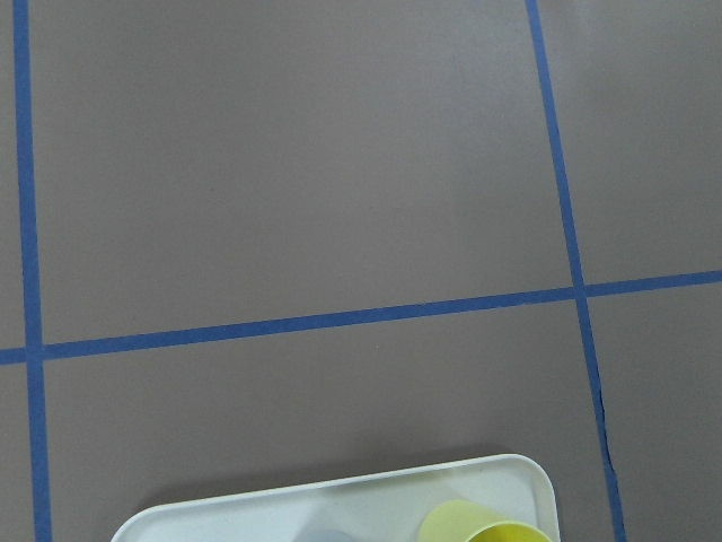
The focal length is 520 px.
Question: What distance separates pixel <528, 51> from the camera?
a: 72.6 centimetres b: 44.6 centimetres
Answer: b

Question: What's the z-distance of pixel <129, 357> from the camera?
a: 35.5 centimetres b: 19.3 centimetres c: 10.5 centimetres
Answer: a

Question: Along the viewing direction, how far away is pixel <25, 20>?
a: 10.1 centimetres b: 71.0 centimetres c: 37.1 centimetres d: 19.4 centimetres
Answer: c

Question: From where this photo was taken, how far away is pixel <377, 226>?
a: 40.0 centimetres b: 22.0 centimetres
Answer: a

